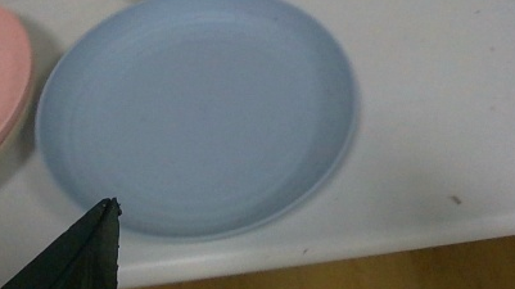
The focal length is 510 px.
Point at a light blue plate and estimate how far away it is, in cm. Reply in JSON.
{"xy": [202, 107], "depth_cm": 38.8}
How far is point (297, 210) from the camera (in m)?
0.334
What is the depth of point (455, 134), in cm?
37.2
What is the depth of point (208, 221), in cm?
32.6
